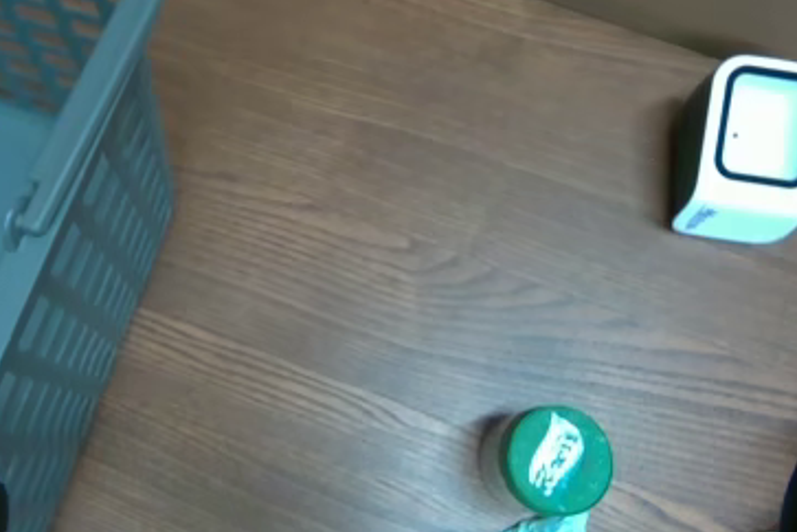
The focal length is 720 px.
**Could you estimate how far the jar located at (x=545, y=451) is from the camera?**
approx. 17.1 inches

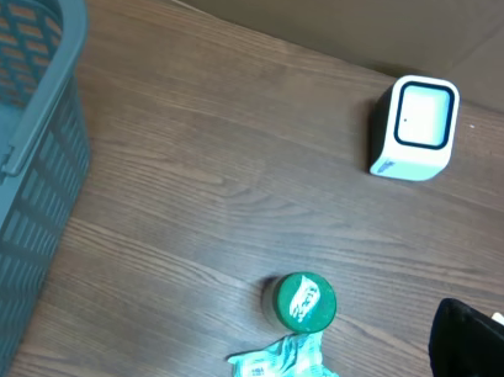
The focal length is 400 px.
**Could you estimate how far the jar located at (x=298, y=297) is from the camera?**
approx. 17.1 inches

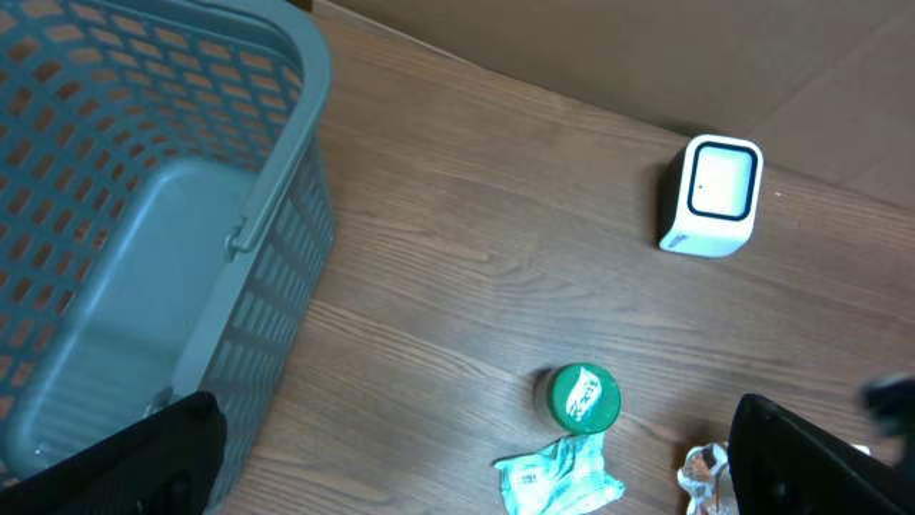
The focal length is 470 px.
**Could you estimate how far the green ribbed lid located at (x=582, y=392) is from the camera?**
approx. 17.1 inches

